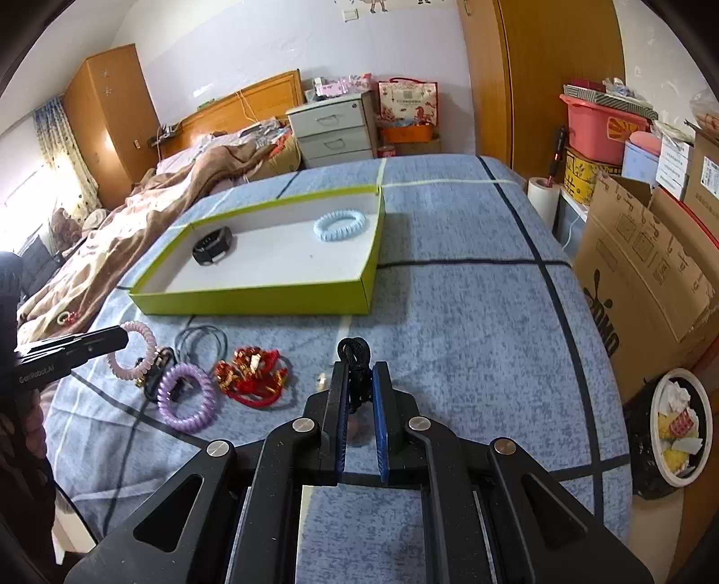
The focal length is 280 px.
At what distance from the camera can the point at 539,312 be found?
0.531ft

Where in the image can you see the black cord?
(354, 354)

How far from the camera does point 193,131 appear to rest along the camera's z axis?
5.238 feet

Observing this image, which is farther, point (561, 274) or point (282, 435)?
point (561, 274)

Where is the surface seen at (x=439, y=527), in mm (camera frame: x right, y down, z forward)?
(17, 47, 41)

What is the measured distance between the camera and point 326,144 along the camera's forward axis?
126.4 centimetres

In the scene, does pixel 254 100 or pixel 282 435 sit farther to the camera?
pixel 254 100

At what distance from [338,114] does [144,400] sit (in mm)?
1381

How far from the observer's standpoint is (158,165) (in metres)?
1.605

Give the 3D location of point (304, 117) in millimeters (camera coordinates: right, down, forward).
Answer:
(-270, -928, 1148)

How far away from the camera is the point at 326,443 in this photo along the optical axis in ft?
0.229

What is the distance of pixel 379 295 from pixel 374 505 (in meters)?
0.141

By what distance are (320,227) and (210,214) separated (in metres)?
0.281

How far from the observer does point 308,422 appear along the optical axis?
0.076m

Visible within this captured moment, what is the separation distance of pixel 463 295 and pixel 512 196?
18.0 centimetres

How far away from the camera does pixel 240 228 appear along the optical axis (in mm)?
327

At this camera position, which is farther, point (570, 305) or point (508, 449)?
point (570, 305)

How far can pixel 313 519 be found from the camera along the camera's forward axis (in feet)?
0.342
